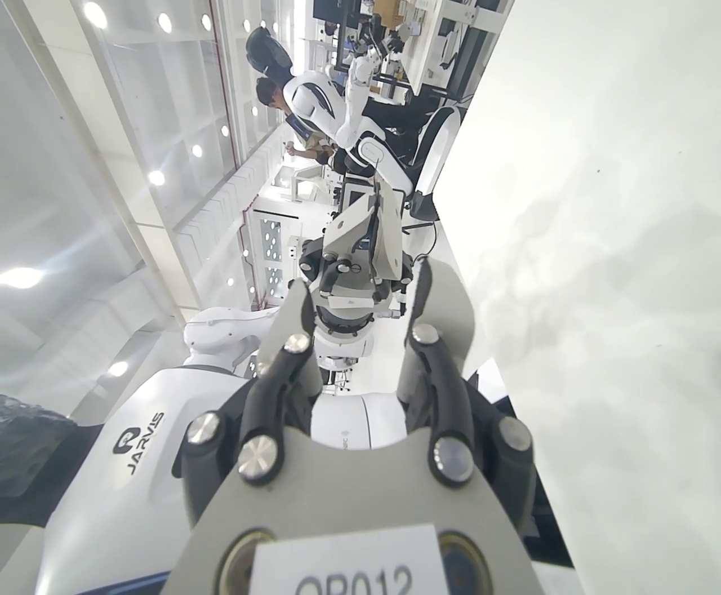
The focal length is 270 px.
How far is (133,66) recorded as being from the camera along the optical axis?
3175 mm

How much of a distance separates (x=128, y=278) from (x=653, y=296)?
17.496ft

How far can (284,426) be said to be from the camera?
68 millimetres

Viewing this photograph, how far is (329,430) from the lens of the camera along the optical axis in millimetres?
412

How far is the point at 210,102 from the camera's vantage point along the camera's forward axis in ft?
14.479

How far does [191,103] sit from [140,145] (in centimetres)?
121.2

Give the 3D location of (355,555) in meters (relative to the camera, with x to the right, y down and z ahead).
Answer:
(-0.002, 0.048, 0.044)

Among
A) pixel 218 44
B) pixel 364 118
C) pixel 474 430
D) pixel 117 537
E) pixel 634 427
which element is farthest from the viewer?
pixel 218 44

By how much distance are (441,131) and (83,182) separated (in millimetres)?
4265

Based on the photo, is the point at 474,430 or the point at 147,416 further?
the point at 147,416

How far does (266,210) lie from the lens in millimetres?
5720

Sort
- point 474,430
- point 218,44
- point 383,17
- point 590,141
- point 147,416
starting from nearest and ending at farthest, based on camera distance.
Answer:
point 474,430 → point 590,141 → point 147,416 → point 383,17 → point 218,44

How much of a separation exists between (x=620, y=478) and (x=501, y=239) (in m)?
0.241

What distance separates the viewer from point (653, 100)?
0.584 ft

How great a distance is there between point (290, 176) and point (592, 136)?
6339mm

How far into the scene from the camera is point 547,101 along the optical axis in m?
0.278

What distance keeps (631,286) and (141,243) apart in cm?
509.8

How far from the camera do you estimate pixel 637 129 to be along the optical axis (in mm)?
186

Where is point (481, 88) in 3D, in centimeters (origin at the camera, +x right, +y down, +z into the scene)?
(19.6, -32.5, 42.5)

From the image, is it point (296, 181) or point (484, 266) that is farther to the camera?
point (296, 181)

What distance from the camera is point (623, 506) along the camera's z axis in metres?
0.159

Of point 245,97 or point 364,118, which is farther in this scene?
point 245,97

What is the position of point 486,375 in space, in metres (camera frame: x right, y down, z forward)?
(0.376, 0.283, 0.783)
